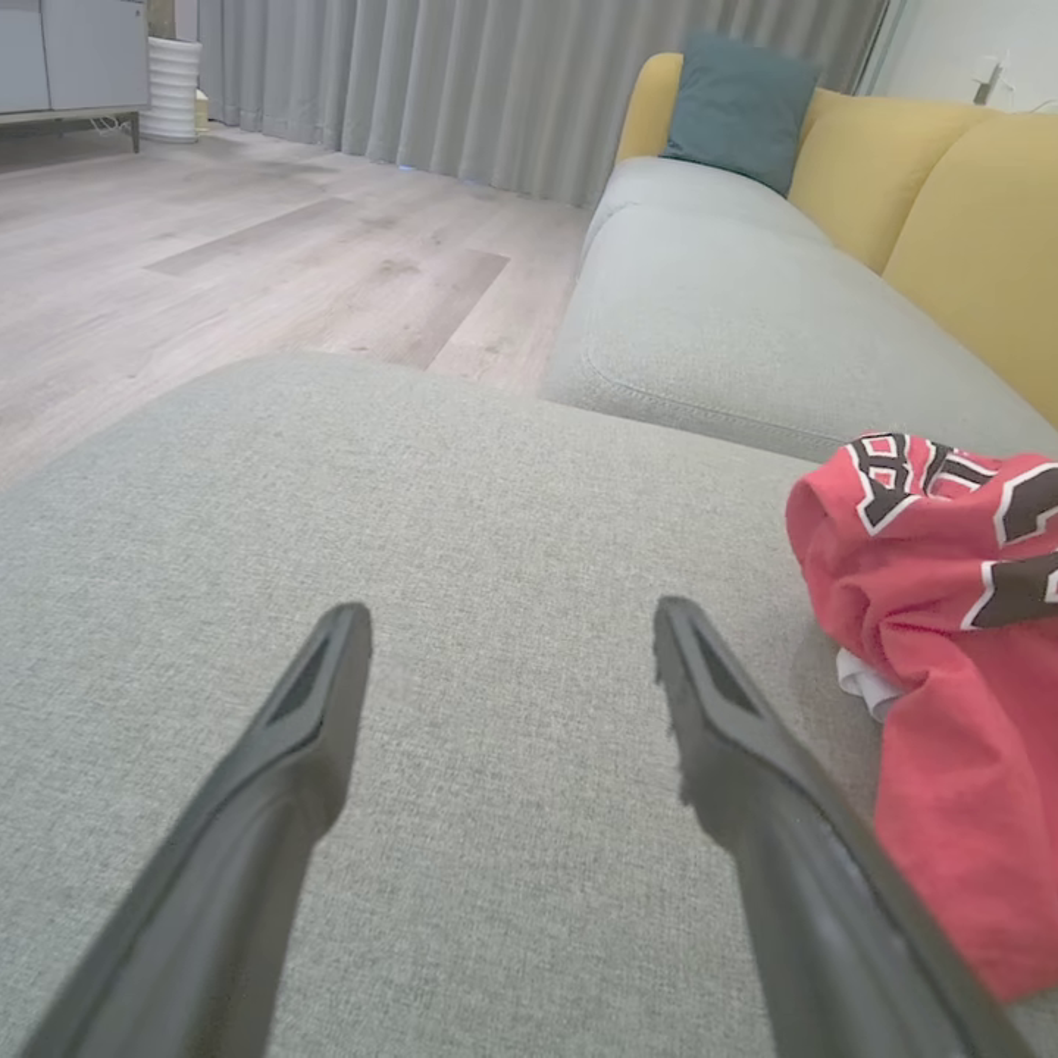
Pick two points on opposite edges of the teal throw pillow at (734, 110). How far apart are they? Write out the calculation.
Actual span ≈ 42.6 cm
Edge pixels: (677, 95), (799, 128)
Apparent span = √((799 - 677)² + (128 - 95)²) = 126 px
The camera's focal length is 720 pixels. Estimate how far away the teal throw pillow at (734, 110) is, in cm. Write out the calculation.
Distance from the camera = focal length × actual span / apparent span = 720 × 42.6 / 126 = 243.4 cm
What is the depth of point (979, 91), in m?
1.918
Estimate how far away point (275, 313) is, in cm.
154.2
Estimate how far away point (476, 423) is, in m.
0.434
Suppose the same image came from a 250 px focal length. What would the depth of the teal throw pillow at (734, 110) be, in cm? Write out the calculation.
Distance from the camera = focal length × actual span / apparent span = 250 × 42.6 / 126 = 84.5 cm
